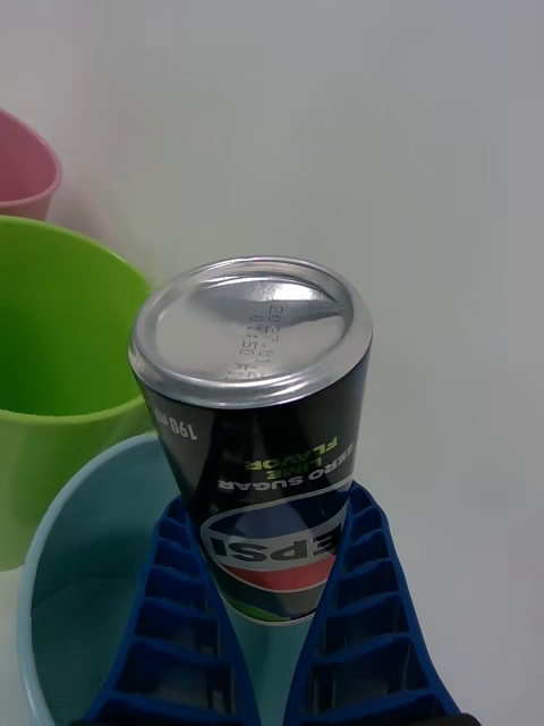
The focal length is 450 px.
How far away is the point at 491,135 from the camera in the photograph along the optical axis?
0.250 m

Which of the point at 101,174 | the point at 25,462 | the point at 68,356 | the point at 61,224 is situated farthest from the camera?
the point at 61,224

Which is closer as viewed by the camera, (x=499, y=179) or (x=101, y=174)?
(x=499, y=179)

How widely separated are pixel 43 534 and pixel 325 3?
1.083 feet

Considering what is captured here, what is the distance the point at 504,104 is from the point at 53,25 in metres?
0.419

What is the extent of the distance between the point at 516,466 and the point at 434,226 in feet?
0.541

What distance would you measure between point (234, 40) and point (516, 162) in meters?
0.211

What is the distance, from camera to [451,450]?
0.305 metres

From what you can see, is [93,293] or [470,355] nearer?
[470,355]

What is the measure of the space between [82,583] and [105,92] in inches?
16.69

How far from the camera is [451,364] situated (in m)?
0.292

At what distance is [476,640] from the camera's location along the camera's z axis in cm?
32.8

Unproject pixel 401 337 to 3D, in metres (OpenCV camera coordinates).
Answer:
(0.091, -0.020, 0.301)

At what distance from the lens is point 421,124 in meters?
0.262

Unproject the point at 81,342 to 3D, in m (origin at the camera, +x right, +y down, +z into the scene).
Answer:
(-0.156, -0.020, 0.372)

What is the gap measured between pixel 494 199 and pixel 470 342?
0.086 metres

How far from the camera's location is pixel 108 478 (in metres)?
0.234

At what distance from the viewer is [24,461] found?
235mm

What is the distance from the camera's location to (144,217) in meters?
0.404

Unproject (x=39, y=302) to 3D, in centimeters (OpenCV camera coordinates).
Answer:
(-17.9, -5.0, 34.7)

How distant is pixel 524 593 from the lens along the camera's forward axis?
12.41 inches

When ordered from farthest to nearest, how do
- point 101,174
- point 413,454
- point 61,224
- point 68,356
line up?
point 61,224 > point 101,174 > point 68,356 > point 413,454

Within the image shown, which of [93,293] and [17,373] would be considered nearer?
[93,293]
